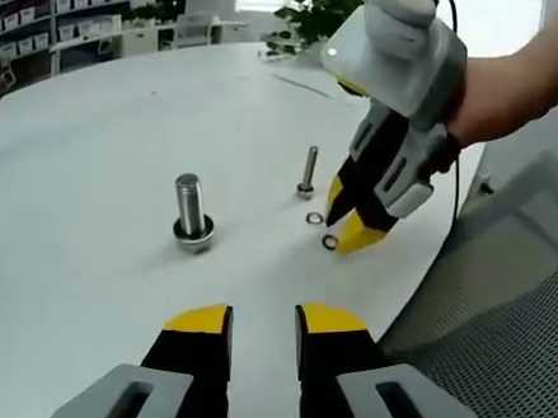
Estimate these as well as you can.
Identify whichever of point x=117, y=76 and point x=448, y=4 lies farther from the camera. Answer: Point x=448, y=4
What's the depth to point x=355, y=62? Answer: ~12.2 cm
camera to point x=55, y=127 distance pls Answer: ~36.4 cm
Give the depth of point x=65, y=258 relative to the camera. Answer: ~18.9 cm
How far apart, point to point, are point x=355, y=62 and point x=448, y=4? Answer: ~248.6 cm
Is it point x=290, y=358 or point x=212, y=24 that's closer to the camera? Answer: Point x=290, y=358
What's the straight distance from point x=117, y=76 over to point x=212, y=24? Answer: ~232.1 cm
